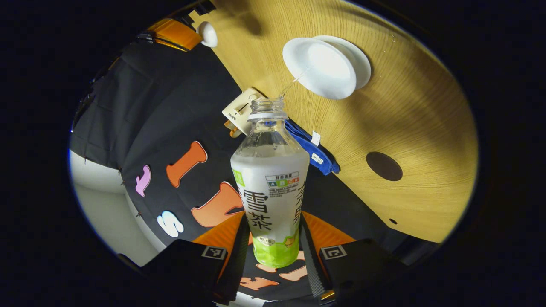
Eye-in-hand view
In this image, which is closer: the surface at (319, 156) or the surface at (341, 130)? The surface at (341, 130).
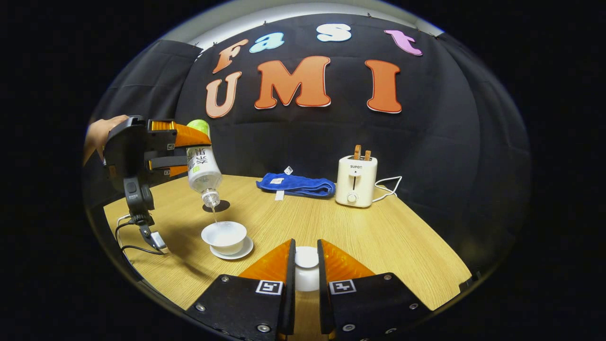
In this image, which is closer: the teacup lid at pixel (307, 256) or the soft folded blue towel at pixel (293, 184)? The teacup lid.
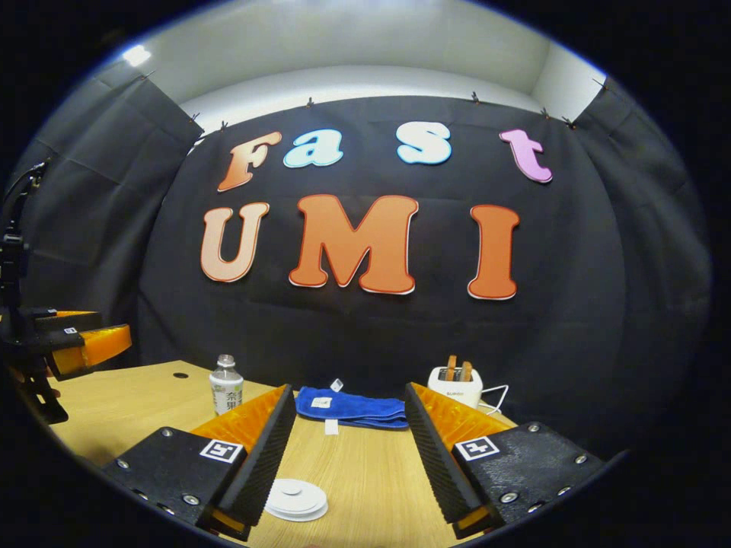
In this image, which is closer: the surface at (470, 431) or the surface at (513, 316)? The surface at (470, 431).
